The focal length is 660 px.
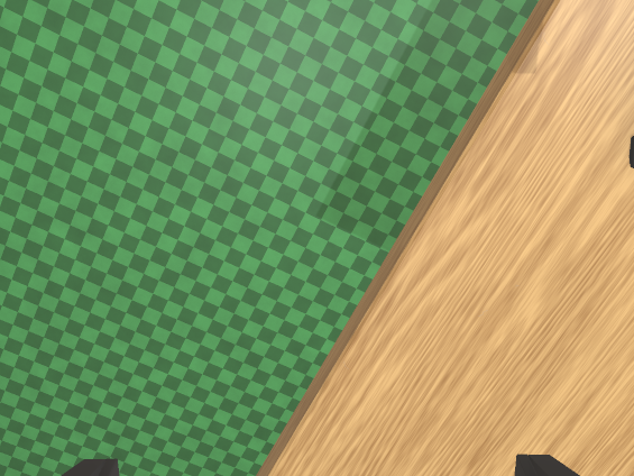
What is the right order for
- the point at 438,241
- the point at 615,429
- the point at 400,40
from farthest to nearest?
the point at 400,40 > the point at 615,429 > the point at 438,241

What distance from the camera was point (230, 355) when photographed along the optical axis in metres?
1.250

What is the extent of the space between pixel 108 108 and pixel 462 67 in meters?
0.577

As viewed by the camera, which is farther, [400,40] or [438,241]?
[400,40]

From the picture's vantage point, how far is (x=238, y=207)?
3.736 ft

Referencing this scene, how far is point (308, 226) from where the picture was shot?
1151mm

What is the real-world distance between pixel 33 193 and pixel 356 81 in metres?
0.581

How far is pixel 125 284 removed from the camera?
119.6 cm

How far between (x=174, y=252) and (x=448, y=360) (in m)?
0.818

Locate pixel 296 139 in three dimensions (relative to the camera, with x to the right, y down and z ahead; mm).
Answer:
(-33, -163, 1094)

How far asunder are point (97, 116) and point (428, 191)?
0.816 m

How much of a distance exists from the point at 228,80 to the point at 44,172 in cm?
35.3

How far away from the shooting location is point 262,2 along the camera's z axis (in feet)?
3.328

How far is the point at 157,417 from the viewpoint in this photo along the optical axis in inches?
51.32

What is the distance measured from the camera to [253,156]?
1105 millimetres

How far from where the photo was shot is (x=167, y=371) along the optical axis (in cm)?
126.4

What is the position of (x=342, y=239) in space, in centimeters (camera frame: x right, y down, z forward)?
(4.6, 0.3, 116.0)

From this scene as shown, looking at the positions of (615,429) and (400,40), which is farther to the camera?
(400,40)

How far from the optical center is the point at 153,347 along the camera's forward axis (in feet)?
4.082

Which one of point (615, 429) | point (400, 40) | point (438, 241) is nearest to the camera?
point (438, 241)

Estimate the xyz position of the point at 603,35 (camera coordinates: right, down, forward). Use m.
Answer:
(0.154, -0.109, 0.352)

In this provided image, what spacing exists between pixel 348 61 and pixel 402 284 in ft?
2.325
